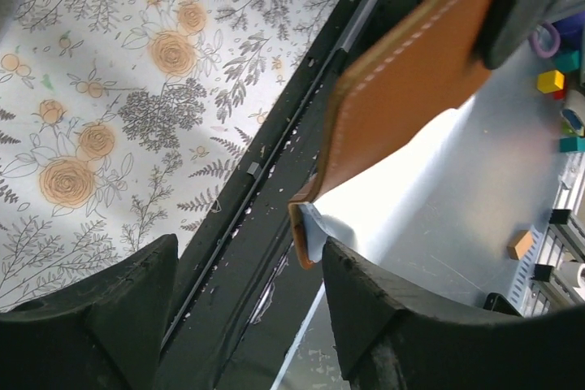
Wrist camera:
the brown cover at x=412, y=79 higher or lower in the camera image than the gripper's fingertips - higher
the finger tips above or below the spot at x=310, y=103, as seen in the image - below
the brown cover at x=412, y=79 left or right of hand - right
